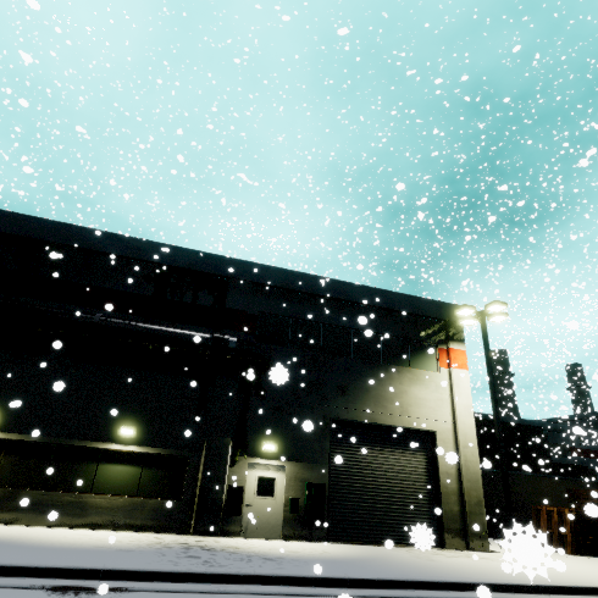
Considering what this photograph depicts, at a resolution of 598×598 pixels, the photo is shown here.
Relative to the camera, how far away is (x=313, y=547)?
12110 mm

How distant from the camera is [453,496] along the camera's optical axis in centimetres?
1652

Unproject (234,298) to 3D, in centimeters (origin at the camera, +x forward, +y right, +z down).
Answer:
(1690, -281, 3)

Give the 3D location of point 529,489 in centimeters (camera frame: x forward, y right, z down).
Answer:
(2522, 1463, 1227)

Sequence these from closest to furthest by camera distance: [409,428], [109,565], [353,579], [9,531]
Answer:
[109,565], [353,579], [9,531], [409,428]

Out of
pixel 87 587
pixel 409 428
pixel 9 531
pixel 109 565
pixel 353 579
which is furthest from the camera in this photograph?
pixel 409 428

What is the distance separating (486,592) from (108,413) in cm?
1278

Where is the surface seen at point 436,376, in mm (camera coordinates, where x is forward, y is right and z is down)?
(18686, 6470, 3733)

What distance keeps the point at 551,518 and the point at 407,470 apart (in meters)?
7.68

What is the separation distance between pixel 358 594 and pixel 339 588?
432mm

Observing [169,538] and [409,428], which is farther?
[409,428]

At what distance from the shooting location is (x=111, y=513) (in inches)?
495

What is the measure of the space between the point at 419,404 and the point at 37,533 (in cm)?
1476

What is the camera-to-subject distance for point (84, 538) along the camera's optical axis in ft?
32.4

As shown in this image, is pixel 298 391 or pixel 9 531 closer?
pixel 9 531

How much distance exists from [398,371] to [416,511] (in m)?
5.82

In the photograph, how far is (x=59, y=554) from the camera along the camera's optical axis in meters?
7.83

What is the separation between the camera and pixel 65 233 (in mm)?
15705

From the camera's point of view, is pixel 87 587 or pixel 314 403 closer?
pixel 87 587

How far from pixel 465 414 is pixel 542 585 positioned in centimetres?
886

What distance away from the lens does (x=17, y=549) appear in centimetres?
790

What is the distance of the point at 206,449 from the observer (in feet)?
46.3

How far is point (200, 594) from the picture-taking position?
6.96m
